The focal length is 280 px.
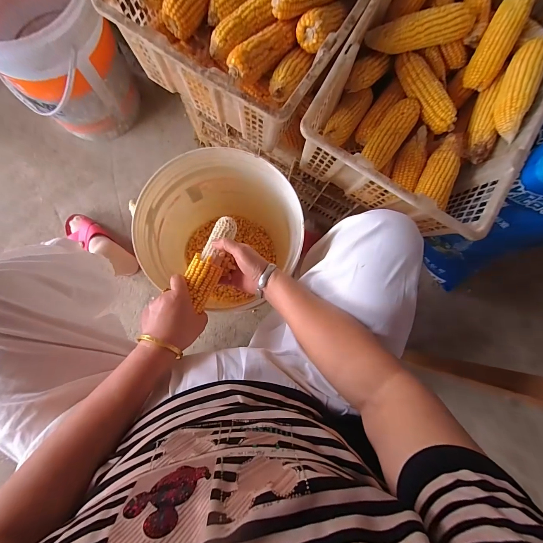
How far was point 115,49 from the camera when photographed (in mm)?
684

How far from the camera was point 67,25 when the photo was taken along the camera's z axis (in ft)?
1.743

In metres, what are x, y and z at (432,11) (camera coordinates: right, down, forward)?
(0.275, -0.442, 0.480)

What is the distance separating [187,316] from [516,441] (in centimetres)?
108.1

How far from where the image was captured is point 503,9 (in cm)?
47.6

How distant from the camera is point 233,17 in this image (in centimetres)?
44.4

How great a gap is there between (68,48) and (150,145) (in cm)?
28.1

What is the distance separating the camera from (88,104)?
0.692 m

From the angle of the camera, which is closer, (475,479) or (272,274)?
(475,479)

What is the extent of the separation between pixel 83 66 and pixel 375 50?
599 mm

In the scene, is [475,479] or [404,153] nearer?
[475,479]

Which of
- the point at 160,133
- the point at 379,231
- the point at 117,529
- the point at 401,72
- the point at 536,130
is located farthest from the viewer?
the point at 160,133

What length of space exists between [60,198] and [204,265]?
2.188ft

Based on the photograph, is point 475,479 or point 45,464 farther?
point 45,464

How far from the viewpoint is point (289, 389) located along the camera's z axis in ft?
1.213

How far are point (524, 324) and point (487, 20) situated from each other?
0.896m

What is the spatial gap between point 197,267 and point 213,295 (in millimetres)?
346

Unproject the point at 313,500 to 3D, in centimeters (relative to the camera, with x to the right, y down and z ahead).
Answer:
(2.8, 15.0, 18.4)

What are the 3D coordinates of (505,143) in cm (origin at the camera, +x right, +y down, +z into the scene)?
(42.0, -23.0, 50.6)

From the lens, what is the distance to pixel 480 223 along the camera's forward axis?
1.532 feet

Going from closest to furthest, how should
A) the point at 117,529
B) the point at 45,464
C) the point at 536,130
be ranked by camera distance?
the point at 117,529 < the point at 45,464 < the point at 536,130

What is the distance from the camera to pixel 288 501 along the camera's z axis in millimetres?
182

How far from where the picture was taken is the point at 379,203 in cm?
54.9
